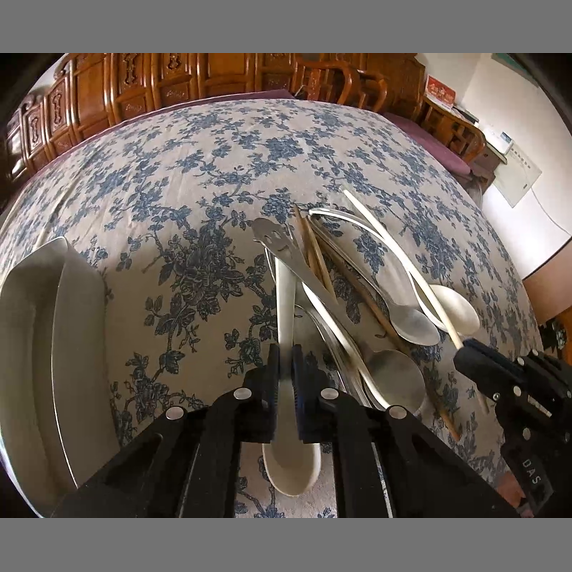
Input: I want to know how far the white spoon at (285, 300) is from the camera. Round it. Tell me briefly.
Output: The depth is 13 cm.
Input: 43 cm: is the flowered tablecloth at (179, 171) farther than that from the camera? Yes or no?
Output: No.
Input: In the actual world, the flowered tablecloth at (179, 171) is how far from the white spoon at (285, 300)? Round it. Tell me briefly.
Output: Best guess: 20 cm.
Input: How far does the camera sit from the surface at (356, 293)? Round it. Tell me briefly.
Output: 15 cm or so.
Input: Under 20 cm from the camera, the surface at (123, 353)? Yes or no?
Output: Yes.
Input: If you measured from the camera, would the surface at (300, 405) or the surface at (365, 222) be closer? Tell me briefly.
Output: The closer one is the surface at (300, 405).
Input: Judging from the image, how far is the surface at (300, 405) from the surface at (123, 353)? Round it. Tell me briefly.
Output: Best guess: 12 cm.
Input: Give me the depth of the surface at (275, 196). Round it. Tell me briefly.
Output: About 19 cm from the camera.
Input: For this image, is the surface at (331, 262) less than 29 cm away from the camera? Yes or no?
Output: Yes.
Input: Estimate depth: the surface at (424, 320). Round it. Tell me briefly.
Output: About 15 cm.
